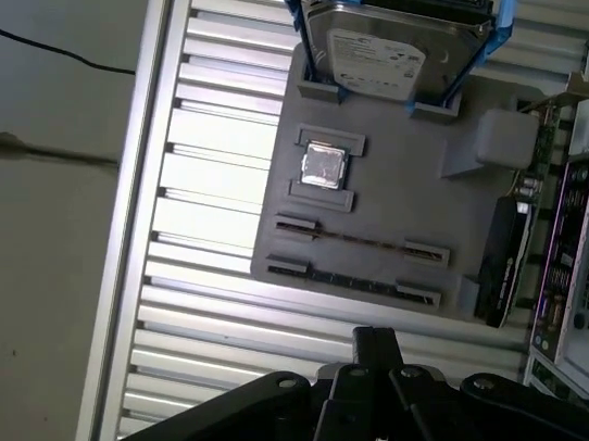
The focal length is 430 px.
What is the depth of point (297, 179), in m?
0.36
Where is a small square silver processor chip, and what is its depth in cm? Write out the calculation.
Pixel: (325, 161)
Opposite edges: (302, 161), (344, 170)
Size in pixels = √((344 − 302)² + (170 − 161)²) = 43 px
Physical size ≈ 3.6 cm
Depth = focal length × physical size / size in pixels = 430 × 3.6 / 43 = 36.0 cm
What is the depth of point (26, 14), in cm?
117.8
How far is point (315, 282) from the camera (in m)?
0.36
